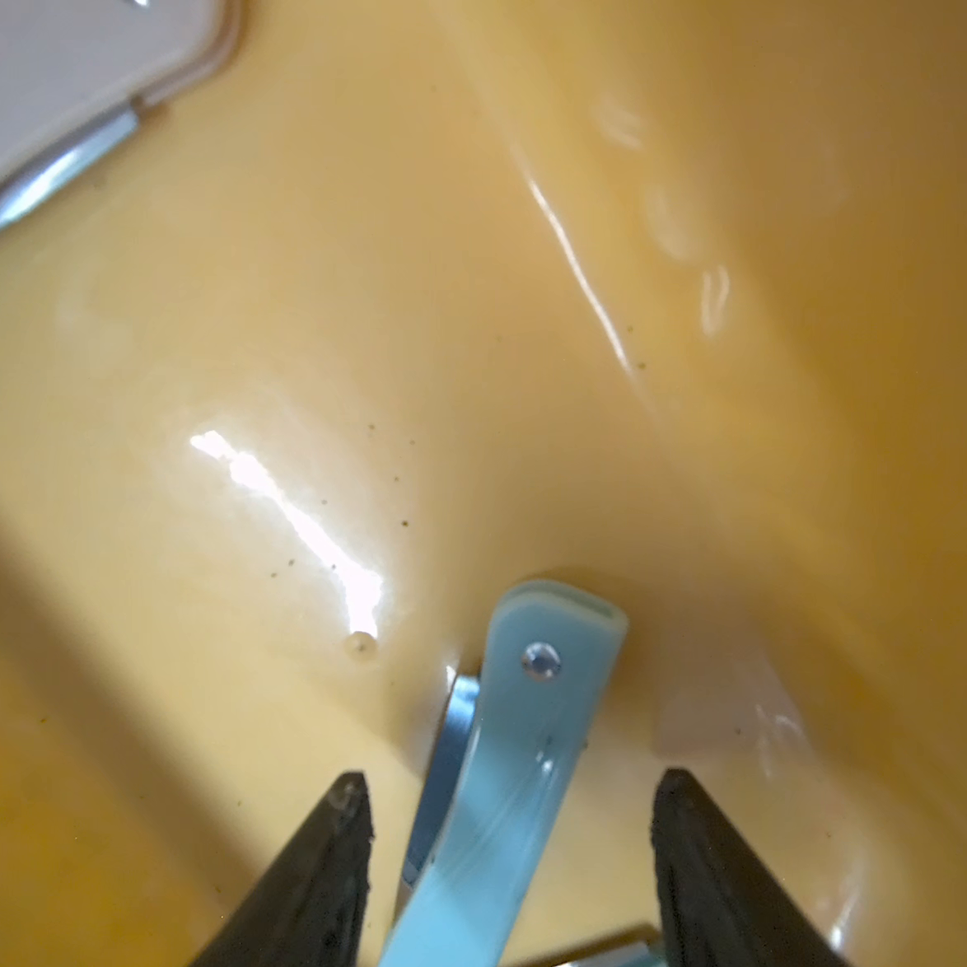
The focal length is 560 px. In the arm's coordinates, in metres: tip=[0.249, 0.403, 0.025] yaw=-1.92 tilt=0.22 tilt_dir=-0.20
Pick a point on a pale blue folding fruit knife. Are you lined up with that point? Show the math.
Pale blue folding fruit knife: pixel (525, 726)
Spot straight below the gripper: (502, 782)
Error right in the picture ≈ 0.004 m
Error up in the picture ≈ 0.011 m
Picture right, in the arm's axes = (cos(yaw), sin(yaw)) = (cos(-1.92), sin(-1.92)) = (-0.342, -0.940)
Picture up, in the arm's axes = (-sin(yaw), cos(yaw)) = (0.940, -0.342)
Move = error right × picture right + error up × picture up = 0.004 × (-0.342, -0.940) + 0.011 × (0.940, -0.342) = (0.009, -0.008) m
Target = tip + move = (0.249, 0.403) + (0.009, -0.008) = (0.258, 0.395) m
Distance to move = √(0.009² + (-0.008)²) = 0.012 m
Lined up (within 0.02 m)? 0.012 < 0.02, so yes
